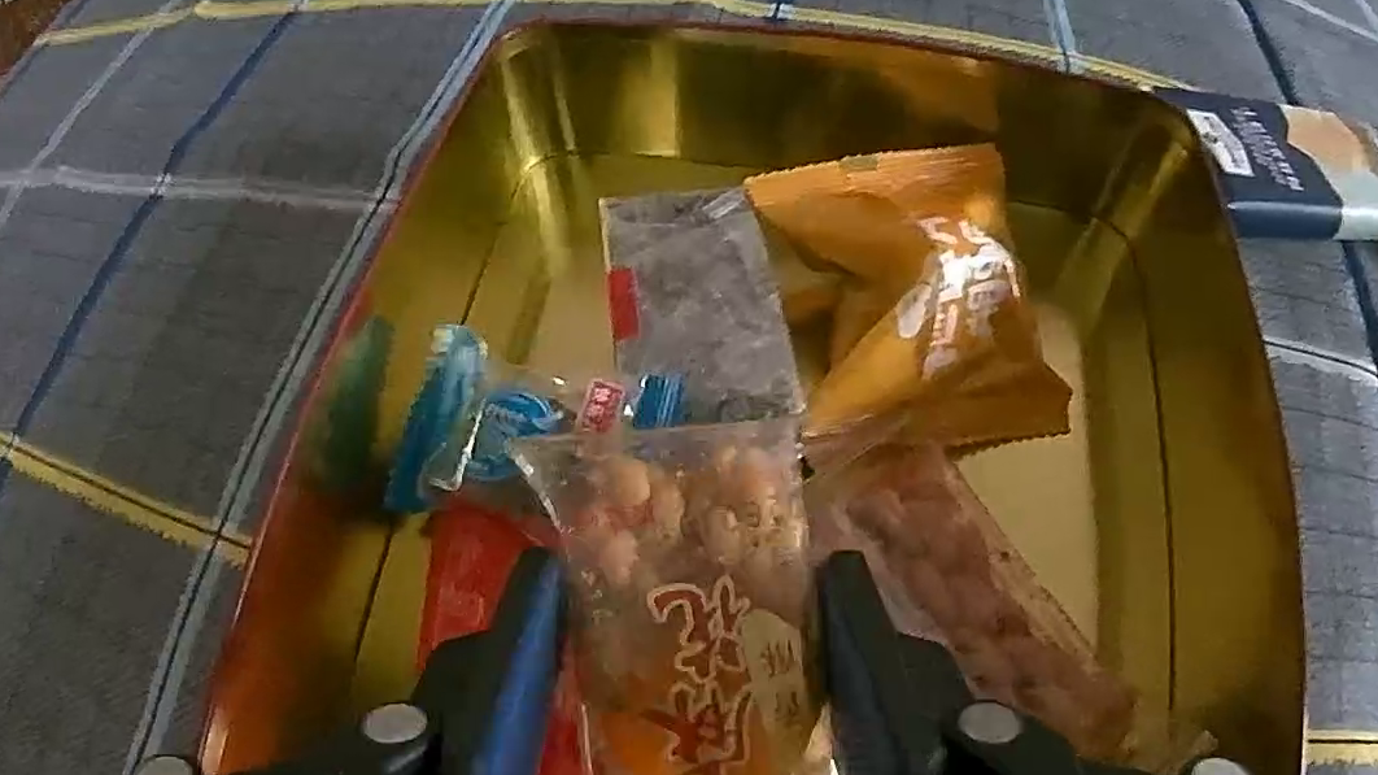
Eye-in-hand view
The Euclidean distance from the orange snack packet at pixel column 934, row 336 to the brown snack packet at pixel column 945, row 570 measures 0.047 metres.
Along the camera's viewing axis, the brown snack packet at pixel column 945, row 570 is 0.140 metres out.
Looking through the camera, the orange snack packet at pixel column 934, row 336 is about 0.158 metres away.
